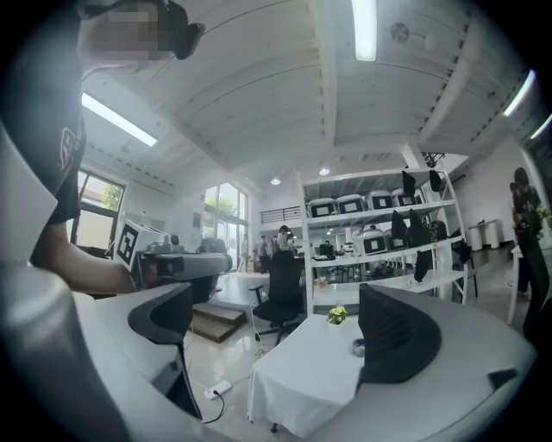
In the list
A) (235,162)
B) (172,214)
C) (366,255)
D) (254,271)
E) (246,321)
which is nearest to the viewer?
(366,255)

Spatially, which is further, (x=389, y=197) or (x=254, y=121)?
(x=254, y=121)

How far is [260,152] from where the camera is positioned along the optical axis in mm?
2180

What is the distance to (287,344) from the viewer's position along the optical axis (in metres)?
0.510

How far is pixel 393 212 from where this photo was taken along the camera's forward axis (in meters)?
1.005

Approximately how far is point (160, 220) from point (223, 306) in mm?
2153

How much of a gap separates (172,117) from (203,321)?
280.9cm

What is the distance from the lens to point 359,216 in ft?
3.714

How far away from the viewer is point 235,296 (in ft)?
7.802

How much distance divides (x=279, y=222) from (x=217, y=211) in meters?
2.896

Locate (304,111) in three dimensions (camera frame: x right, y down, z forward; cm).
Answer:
(39.2, -148.2, 141.9)

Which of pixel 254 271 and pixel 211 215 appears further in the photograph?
pixel 254 271

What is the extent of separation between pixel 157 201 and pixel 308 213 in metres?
3.178

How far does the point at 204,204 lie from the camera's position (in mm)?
3924

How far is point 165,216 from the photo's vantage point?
2516 mm

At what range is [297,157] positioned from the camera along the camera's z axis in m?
2.050

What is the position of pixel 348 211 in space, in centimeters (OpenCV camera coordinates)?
(75.2, -12.2, 125.5)
